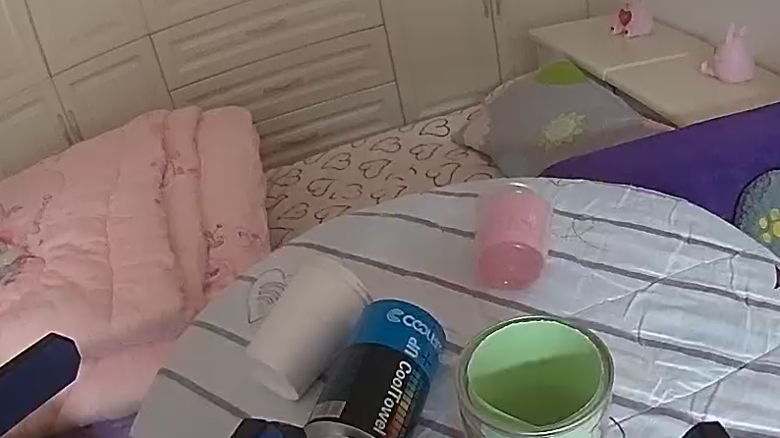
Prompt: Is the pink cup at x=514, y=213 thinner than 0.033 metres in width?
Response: No

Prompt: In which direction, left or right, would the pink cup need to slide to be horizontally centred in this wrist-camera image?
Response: Left

